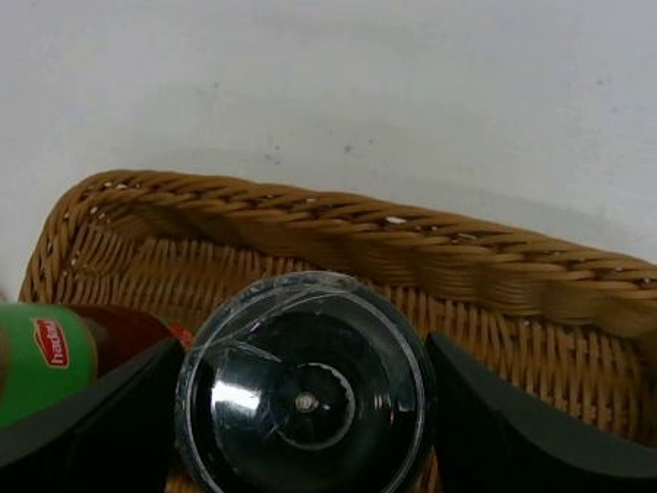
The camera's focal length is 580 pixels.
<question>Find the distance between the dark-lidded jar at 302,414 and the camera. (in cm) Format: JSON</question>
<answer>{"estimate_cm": 13.1}</answer>
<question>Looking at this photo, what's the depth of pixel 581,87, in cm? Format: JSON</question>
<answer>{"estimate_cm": 29.0}</answer>
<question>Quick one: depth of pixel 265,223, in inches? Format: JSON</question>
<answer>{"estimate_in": 9.7}</answer>
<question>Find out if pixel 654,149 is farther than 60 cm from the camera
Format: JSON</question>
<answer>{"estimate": false}</answer>
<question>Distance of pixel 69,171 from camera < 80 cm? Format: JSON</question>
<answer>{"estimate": true}</answer>
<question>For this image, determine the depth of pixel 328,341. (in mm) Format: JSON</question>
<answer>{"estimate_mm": 135}</answer>
